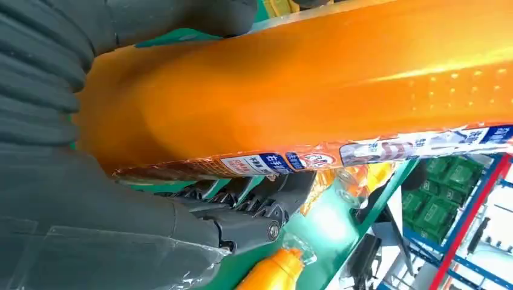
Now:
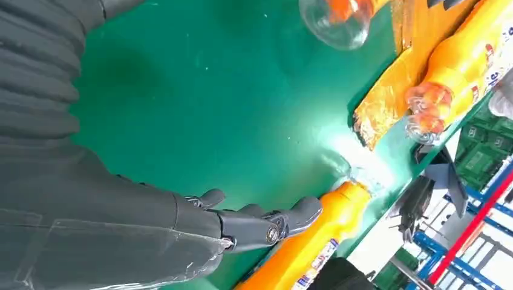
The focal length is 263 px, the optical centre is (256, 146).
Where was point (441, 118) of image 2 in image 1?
[364, 186]
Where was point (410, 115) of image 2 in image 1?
[342, 180]
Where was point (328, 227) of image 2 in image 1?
out of view
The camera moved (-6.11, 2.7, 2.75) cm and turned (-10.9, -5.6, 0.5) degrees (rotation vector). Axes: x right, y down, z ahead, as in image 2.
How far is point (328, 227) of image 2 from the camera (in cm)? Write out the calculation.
Same point in image 1: out of view, so can't triangulate
Estimated depth ≈ 37.5 cm
